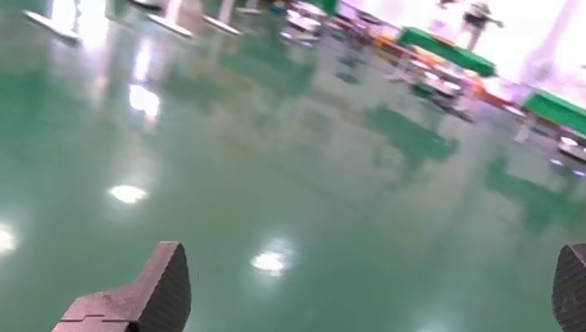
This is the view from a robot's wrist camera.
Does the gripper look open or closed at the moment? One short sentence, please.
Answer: The gripper looks open, with its two dark fingers far apart.
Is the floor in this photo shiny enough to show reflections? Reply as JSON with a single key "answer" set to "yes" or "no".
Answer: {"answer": "yes"}
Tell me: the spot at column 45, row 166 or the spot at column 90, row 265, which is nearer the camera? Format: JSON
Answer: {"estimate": "spot at column 90, row 265"}
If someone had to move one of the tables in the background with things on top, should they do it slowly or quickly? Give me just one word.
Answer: Slowly
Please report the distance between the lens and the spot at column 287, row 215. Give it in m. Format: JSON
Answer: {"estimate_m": 2.73}
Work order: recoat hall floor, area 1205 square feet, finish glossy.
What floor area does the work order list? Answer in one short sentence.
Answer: The work order lists an area of 1205 square feet.
